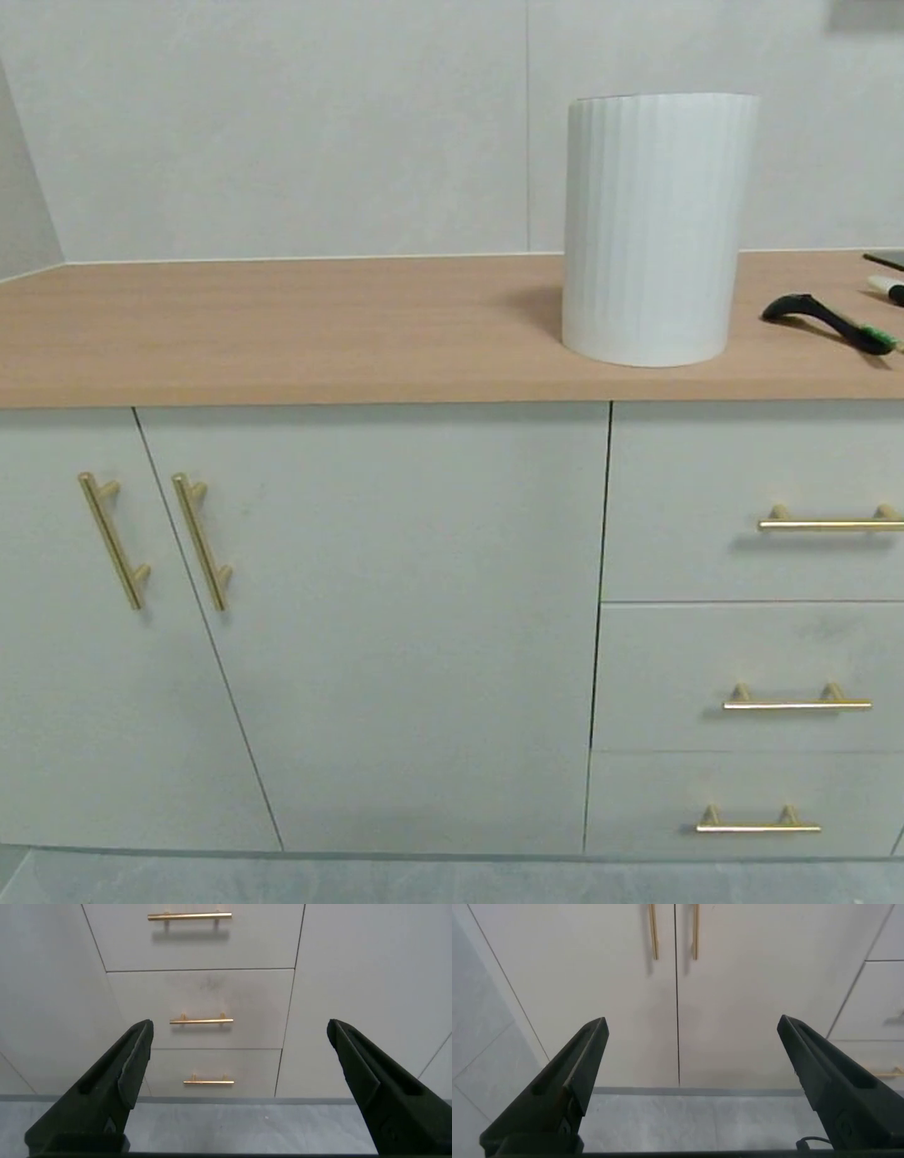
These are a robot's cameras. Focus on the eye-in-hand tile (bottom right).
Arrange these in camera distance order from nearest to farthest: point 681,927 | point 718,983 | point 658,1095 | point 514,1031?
point 681,927
point 718,983
point 514,1031
point 658,1095

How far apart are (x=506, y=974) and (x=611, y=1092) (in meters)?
0.527

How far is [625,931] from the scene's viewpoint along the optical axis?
464mm

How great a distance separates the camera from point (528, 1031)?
63.5 cm

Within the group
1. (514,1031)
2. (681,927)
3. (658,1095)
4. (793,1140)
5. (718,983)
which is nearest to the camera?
(681,927)

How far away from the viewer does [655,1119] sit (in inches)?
31.74

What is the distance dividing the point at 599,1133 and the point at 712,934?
70.3 cm

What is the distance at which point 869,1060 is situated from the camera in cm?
66.8

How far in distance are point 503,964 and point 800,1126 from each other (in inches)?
38.29

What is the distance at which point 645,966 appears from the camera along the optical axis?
510mm

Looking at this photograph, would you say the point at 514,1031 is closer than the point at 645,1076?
Yes

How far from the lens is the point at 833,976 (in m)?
0.509

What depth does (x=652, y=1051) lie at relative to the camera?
0.673 m

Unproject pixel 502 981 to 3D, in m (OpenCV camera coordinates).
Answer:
(-0.419, -0.129, 0.544)

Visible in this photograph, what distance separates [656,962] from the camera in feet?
1.655

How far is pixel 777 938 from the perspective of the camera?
0.462m

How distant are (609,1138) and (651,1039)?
38.0 cm

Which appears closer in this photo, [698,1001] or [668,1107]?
[698,1001]

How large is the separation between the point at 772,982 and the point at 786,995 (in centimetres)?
5.1

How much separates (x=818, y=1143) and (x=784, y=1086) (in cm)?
20.5

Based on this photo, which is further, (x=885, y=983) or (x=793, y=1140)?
(x=793, y=1140)

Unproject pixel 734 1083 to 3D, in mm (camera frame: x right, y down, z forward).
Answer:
(190, 163, 758)

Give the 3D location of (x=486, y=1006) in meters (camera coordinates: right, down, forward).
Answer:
(-0.445, -0.067, 0.533)
